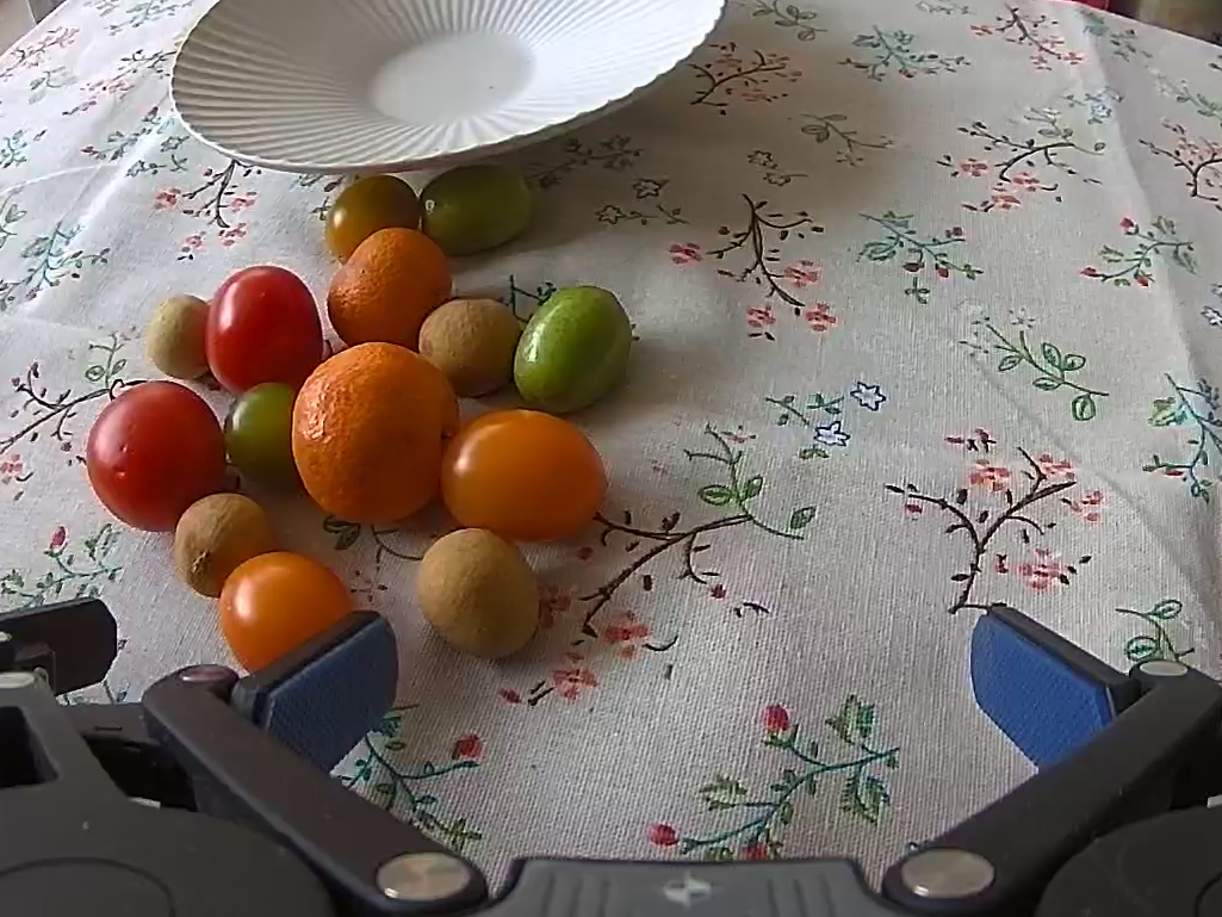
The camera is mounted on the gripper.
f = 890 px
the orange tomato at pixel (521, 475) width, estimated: 3.7 cm
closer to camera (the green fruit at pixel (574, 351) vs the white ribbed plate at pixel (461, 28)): The green fruit
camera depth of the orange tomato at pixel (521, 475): 19.4 cm
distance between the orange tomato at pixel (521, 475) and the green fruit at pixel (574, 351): 4.0 cm
